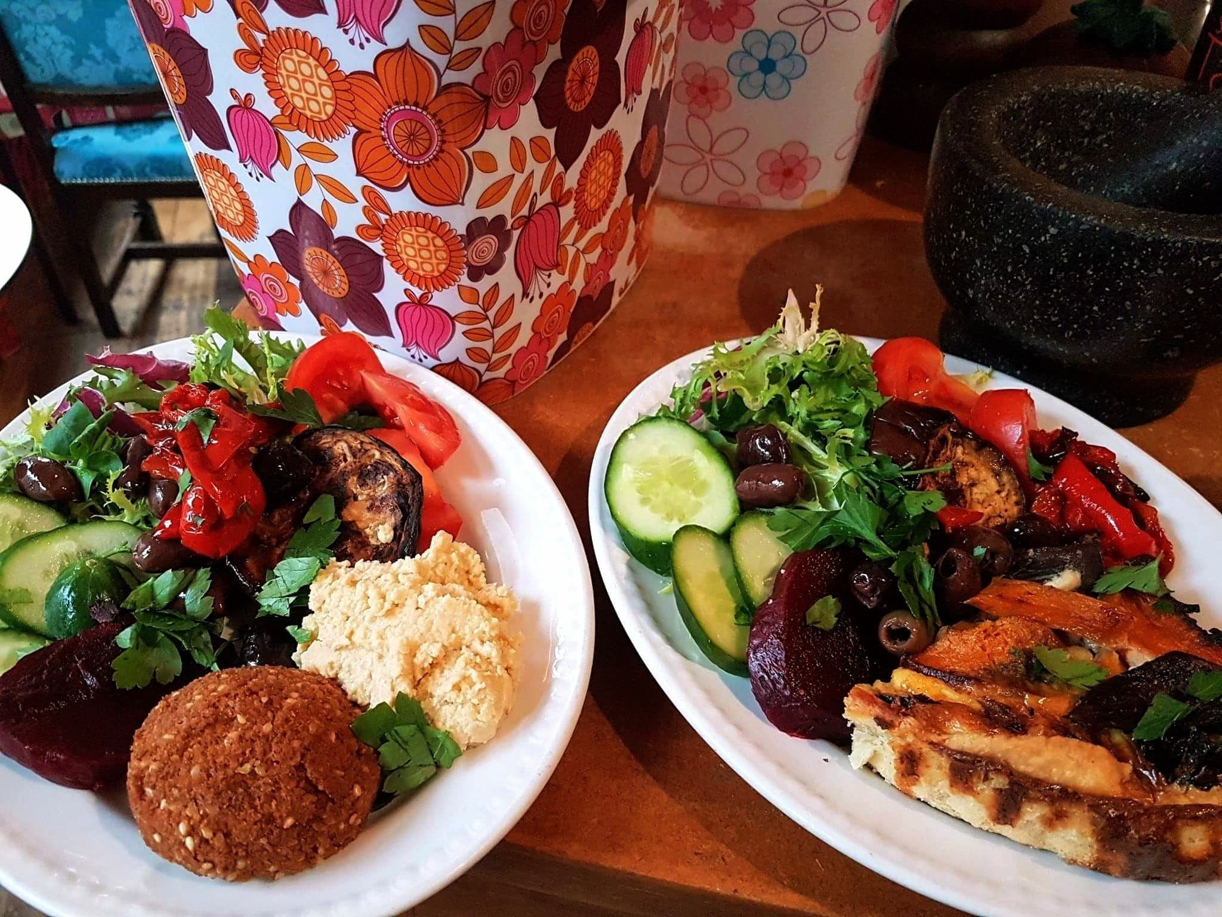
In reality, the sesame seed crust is sixty-nine millimetres wide.
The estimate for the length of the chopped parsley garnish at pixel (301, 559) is forty-five millimetres.
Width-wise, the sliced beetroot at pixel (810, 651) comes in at forty-four millimetres.
